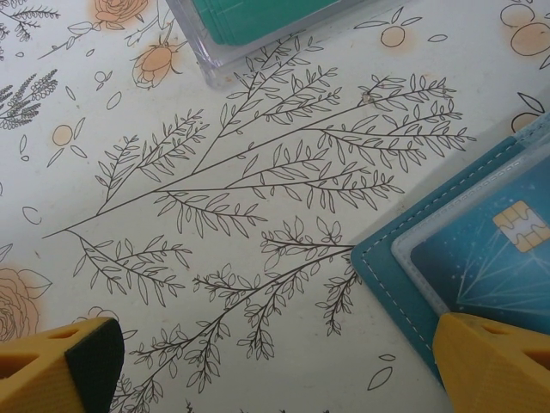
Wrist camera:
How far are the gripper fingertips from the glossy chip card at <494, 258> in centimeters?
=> roughly 6.3 centimetres
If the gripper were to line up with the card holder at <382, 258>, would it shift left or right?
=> right
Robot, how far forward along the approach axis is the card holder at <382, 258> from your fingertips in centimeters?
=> roughly 1.7 centimetres
